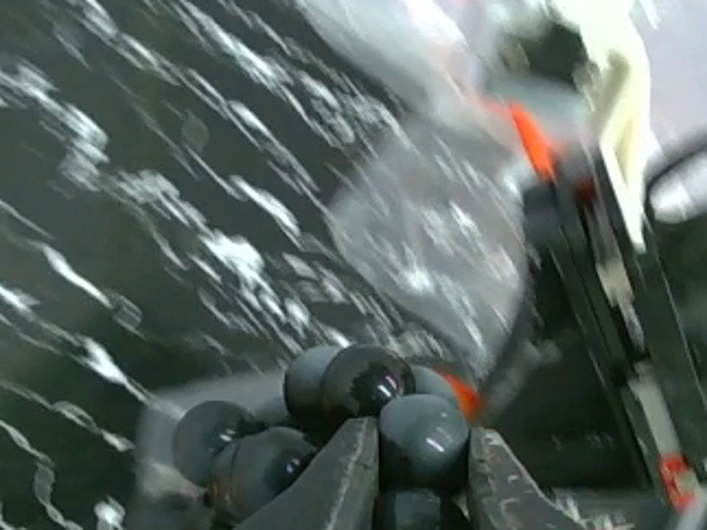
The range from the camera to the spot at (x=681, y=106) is 678 mm.
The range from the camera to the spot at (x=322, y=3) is 789 mm.
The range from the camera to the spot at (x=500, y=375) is 275 mm.
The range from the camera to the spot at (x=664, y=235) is 247 mm.
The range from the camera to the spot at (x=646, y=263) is 222 mm.
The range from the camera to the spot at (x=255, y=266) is 637 mm.
